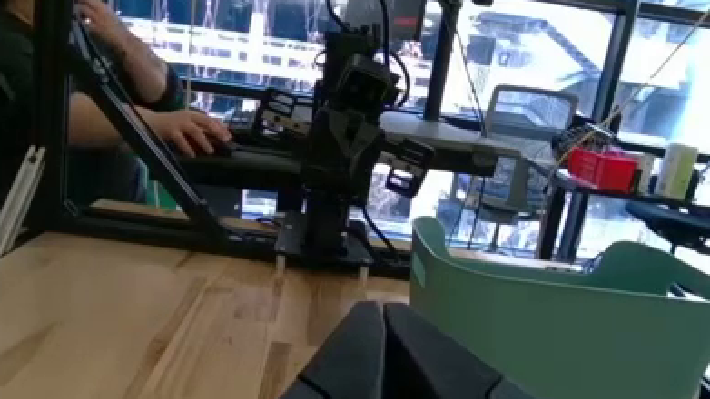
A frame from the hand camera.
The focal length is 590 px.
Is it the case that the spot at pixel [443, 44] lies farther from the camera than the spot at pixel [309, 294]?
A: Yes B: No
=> A
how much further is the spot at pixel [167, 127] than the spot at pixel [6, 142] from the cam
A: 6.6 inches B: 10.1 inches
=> A
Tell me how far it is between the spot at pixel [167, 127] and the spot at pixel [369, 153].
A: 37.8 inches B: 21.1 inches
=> B
